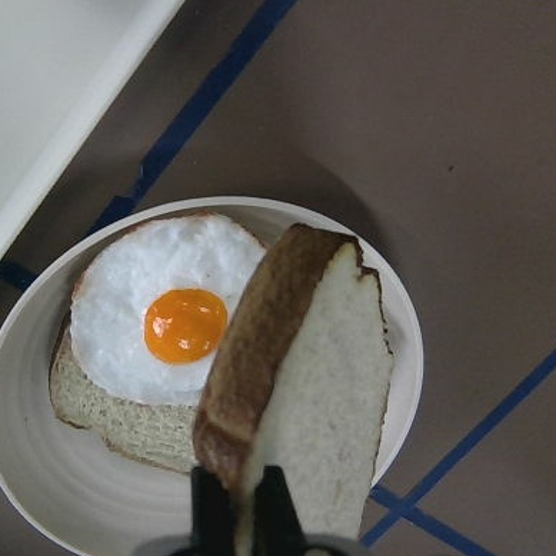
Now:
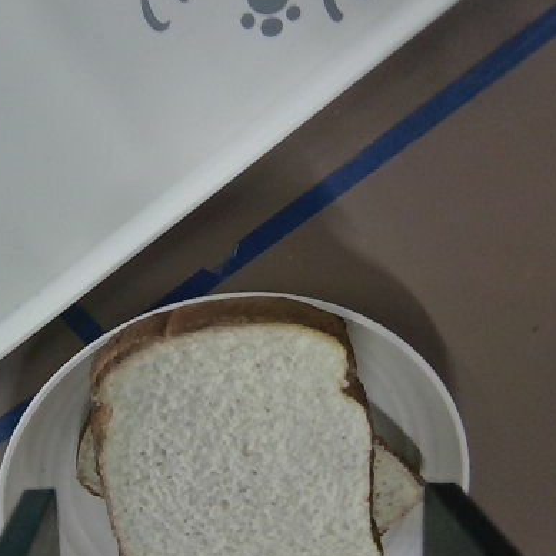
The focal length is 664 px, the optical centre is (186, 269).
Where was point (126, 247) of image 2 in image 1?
[35, 195]
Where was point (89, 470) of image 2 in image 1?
[66, 408]
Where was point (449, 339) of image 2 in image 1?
[370, 201]
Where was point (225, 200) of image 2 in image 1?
[116, 126]
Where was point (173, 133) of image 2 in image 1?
[46, 74]
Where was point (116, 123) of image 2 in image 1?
out of view
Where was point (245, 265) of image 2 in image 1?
[154, 181]
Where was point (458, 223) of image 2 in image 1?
[346, 89]
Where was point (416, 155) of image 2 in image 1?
[287, 32]
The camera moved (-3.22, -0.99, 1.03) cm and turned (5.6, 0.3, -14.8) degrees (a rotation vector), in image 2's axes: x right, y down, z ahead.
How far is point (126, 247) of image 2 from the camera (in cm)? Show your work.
Match in image 1: (35, 195)
Lens distortion: small
Corrected for the turn = (35, 195) rotated by (-5.6, -0.3, 14.8) degrees = (48, 223)
Disparity in x = 48 − 126 = -78 px
Pixels from centre = 48 − 186 = -138 px
Depth = (focal length × move right − pixels from centre × move ahead) / disparity = (664 × (-3.22) − (-138) × 1.03) / (-78) = (-2138.08 − (-142.14)) / (-78) = -1995.94 / (-78) = 25.6 cm
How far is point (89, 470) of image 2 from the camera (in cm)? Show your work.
Match in image 1: (66, 408)
Lens distortion: small
Corrected for the turn = (66, 408) rotated by (-5.6, -0.3, 14.8) degrees = (19, 440)
Disparity in x = 19 − 89 = -70 px
Pixels from centre = 19 − 186 = -167 px
Depth = (focal length × move right − pixels from centre × move ahead) / disparity = (664 × (-3.22) − (-167) × 1.03) / (-70) = (-2138.08 − (-172.01)) / (-70) = -1966.07 / (-70) = 28.1 cm
